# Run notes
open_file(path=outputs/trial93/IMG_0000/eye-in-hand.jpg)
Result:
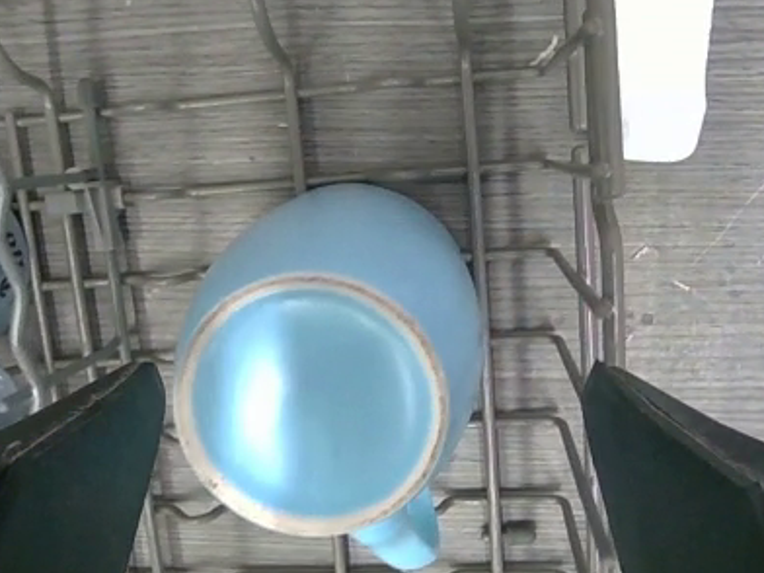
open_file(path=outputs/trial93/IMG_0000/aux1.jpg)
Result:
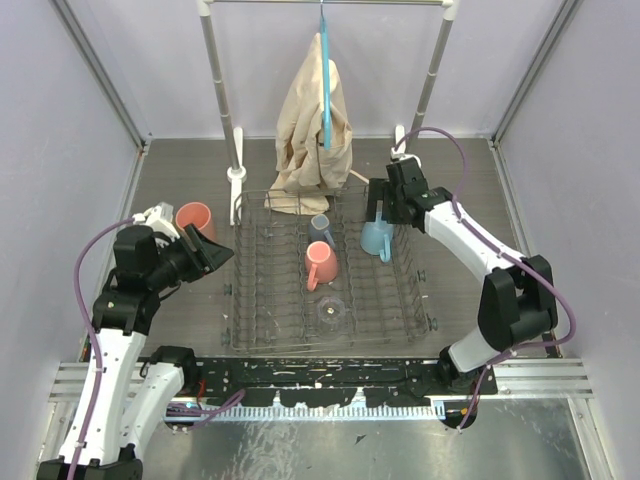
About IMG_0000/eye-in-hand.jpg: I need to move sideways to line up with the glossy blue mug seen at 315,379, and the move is 11 millimeters to the left.
